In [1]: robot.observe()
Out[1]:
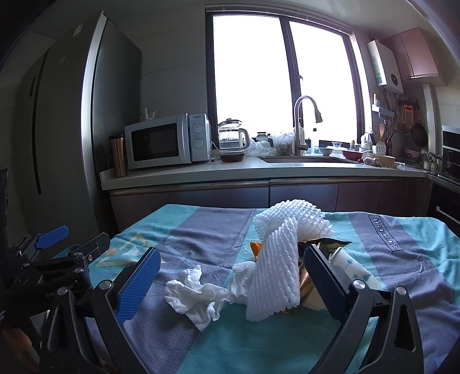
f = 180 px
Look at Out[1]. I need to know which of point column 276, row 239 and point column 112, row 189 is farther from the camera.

point column 112, row 189

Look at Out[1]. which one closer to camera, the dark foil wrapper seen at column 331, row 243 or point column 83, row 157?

the dark foil wrapper seen at column 331, row 243

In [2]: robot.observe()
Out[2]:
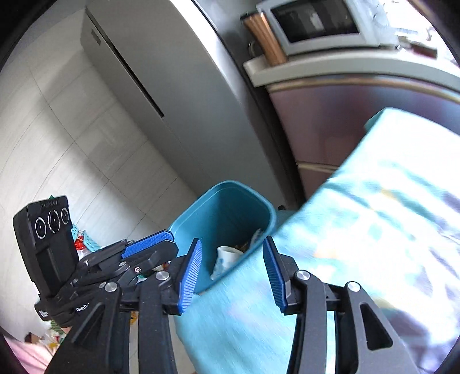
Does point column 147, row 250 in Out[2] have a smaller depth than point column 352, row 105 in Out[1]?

yes

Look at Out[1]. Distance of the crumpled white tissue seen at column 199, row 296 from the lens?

19 cm

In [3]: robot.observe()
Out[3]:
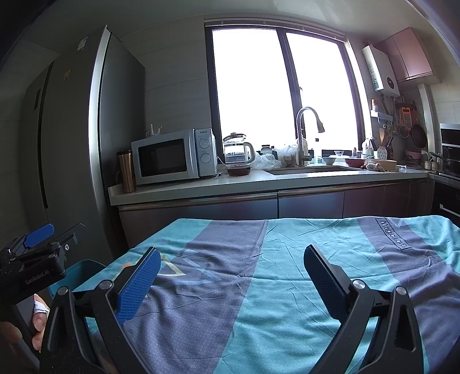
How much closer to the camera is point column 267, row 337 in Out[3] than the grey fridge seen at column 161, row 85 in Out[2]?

42 cm

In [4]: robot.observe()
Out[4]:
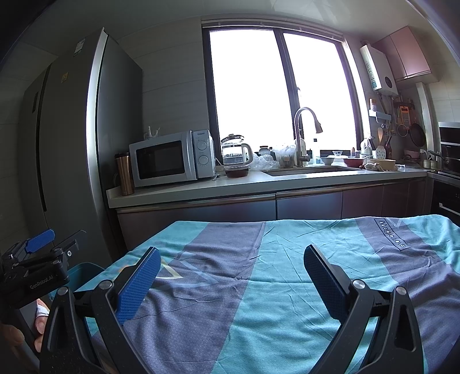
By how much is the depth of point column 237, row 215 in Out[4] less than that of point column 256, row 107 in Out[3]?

55 cm

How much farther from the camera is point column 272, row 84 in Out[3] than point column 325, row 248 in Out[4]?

89 cm

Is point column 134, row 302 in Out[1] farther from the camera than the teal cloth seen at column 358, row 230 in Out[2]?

no

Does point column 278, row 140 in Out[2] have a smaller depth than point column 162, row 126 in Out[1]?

yes

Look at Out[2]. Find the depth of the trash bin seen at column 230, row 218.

41 cm

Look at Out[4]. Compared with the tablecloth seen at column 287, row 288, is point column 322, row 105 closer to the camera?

no

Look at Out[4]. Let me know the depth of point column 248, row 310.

20 cm

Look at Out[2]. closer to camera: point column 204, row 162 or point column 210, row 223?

point column 210, row 223

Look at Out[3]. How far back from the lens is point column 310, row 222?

43 cm

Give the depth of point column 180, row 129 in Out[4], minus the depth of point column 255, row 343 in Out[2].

104 cm

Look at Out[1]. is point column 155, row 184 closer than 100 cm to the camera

yes

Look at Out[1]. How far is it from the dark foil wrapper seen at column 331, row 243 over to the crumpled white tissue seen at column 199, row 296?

19 cm

